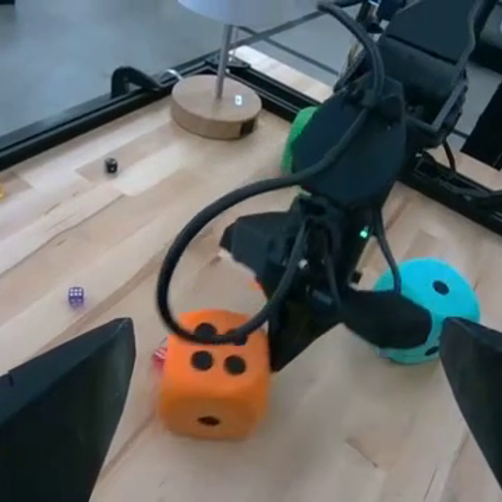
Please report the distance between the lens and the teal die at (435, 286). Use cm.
44.1 centimetres
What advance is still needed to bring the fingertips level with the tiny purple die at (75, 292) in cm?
29.9 centimetres
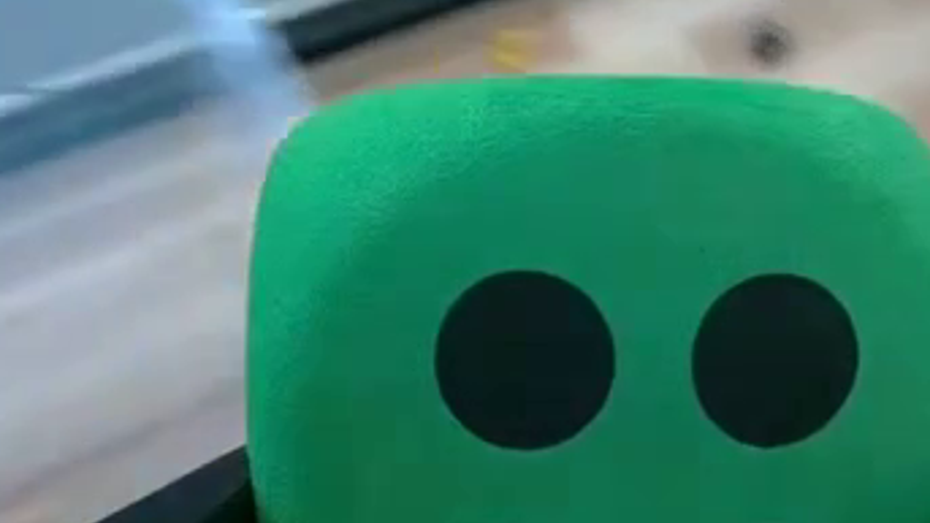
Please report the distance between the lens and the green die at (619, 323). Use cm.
8.2 centimetres
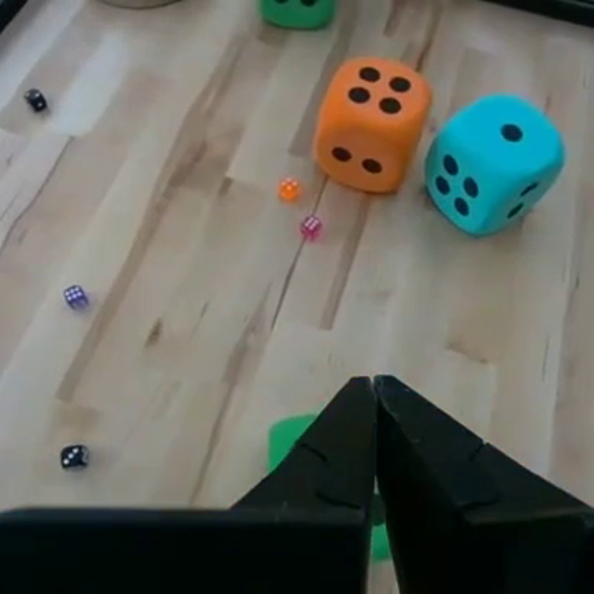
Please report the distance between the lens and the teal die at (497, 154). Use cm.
40.1 centimetres
